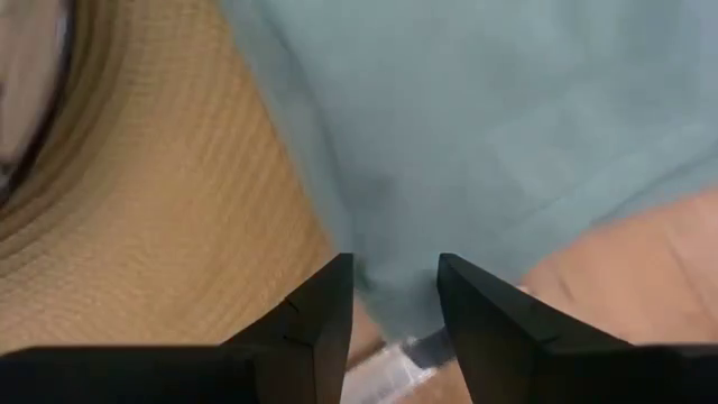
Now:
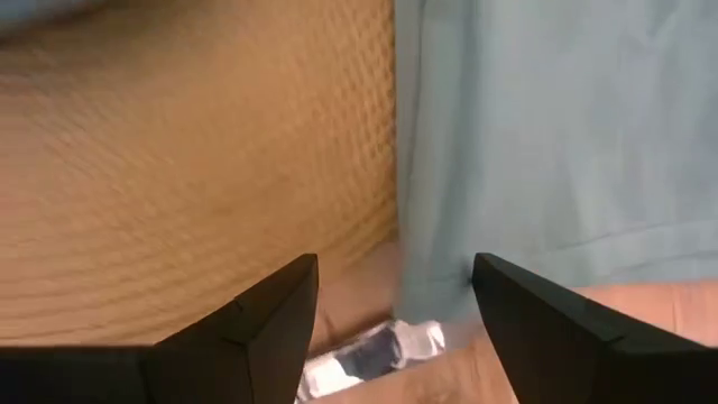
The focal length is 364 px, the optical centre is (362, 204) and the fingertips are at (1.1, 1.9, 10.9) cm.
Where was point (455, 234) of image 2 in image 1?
[397, 247]
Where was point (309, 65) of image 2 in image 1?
[199, 168]
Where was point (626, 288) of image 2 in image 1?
[597, 235]
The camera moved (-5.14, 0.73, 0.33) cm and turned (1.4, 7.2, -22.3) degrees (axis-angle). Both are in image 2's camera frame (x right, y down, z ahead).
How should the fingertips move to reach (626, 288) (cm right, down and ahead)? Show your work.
Same point in image 1: (597, 235)
Lens distortion: small
With the camera's turn undone = (597, 235) rotated by (-1.4, -7.2, 22.3) degrees = (510, 315)
Parallax in x = 510 − 626 = -116 px
Pixels from centre = 510 − 362 = 148 px
Depth = (focal length × move right − pixels from centre × move ahead) ÷ parallax = (364 × (-5.14) − 148 × 0.33) ÷ (-116) = (-1870.96 − 48.84) ÷ (-116) = -1919.8 ÷ (-116) = 16.6 cm
Right of the camera ≈ 12.2 cm
Down from the camera ≈ 3.9 cm
Offset = (right, down, depth) − fingertips = (12.2, 3.9, 16.6) − (1.1, 1.9, 10.9) = (11.1, 2.0, 5.7) cm
Would closing now pinch that exact spot? no
